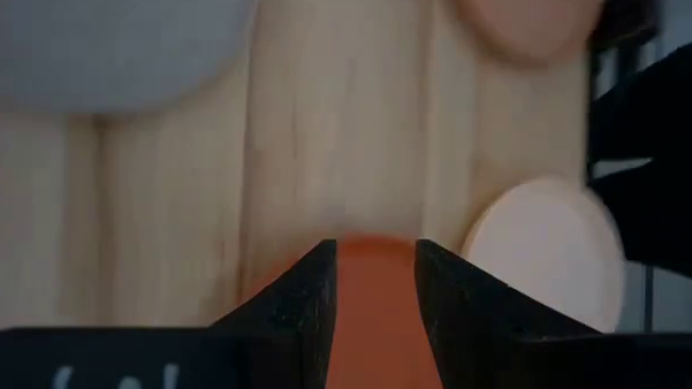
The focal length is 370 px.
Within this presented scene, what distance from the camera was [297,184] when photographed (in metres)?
0.250

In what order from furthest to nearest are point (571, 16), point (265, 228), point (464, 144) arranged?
point (571, 16), point (464, 144), point (265, 228)

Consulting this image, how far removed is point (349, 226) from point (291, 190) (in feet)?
0.162

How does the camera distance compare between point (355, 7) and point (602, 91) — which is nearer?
point (355, 7)

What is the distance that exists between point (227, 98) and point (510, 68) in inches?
9.88

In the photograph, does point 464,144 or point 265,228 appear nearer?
point 265,228

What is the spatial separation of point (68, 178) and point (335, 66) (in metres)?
0.174

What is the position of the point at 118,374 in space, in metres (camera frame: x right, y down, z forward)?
(-0.022, 0.017, 0.035)

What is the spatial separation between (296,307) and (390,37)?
0.848ft

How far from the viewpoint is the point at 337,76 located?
26.2 centimetres

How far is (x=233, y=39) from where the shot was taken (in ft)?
0.760

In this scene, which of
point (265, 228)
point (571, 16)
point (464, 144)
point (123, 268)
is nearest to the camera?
point (123, 268)

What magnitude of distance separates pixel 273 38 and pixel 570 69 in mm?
300

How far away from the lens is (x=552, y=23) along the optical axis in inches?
13.89

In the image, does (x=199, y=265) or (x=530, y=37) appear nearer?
(x=199, y=265)

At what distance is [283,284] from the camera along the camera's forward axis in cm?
7.5

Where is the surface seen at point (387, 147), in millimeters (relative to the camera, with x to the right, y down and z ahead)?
(31, -35, 280)

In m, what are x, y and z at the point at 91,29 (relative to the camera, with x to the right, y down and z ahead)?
(-0.138, -0.089, 0.200)

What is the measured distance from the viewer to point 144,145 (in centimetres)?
21.1

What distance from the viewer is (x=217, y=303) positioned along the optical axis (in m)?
0.228

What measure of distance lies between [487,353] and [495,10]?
0.336m

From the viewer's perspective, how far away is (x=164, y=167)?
21.6 cm

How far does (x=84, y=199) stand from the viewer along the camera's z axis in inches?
7.84
